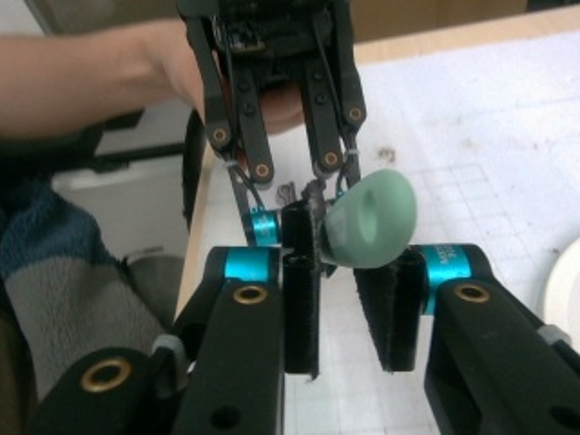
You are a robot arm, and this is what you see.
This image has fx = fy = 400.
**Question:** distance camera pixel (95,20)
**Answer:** 241.4 centimeters

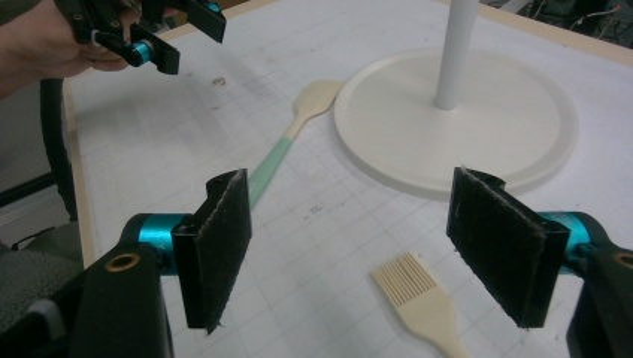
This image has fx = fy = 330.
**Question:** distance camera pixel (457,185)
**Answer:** 10.7 centimeters

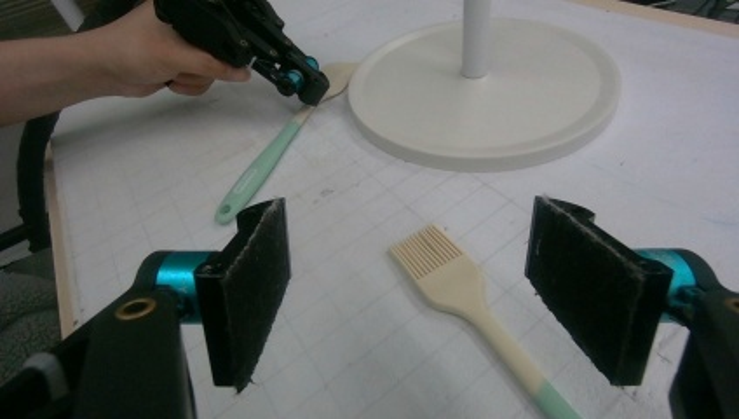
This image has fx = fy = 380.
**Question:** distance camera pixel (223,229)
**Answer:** 24.5 centimeters

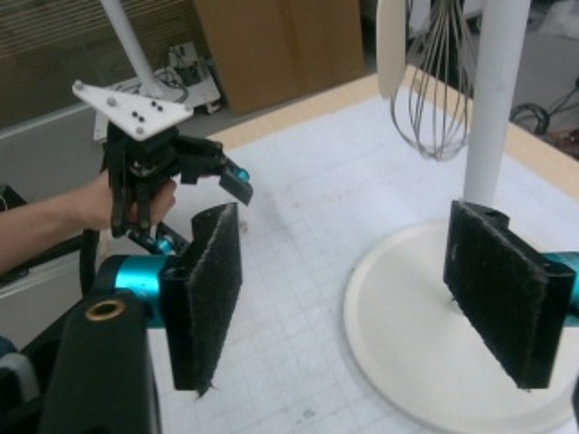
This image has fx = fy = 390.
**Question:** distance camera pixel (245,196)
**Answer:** 41.3 centimeters

